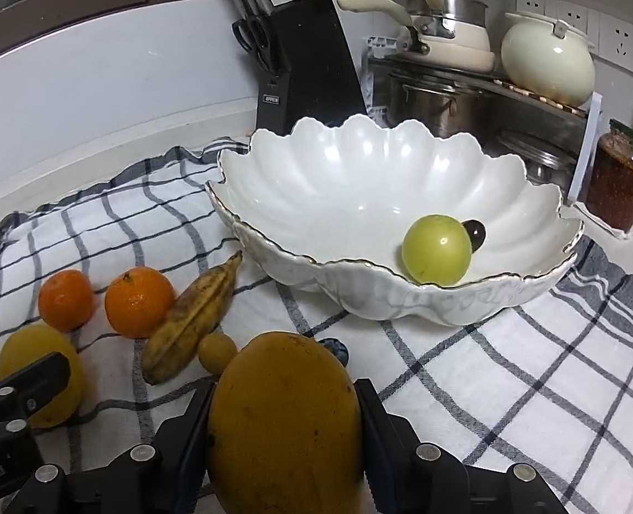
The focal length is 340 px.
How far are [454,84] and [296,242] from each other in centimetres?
39.9

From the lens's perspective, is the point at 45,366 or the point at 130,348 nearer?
the point at 45,366

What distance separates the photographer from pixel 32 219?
0.328 m

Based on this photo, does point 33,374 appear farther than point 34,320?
No

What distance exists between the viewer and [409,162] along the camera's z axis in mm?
350

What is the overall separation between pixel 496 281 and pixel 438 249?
2.97 inches

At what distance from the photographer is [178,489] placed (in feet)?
0.189

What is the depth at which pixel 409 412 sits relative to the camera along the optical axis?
6.26 inches

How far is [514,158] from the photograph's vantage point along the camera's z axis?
28.8cm

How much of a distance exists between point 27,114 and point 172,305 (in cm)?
41.7

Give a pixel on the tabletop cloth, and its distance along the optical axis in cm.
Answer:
(527, 388), 16.7 cm

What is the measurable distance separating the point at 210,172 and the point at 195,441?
37.6 centimetres

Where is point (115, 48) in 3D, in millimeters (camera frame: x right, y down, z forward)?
(-270, -309, 353)

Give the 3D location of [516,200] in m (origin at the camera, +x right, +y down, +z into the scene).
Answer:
(0.188, -0.058, 0.278)

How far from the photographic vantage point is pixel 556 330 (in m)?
0.204

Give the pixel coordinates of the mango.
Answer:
(285, 448)

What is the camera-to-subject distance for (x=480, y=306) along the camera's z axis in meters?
0.156

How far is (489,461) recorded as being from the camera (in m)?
0.133
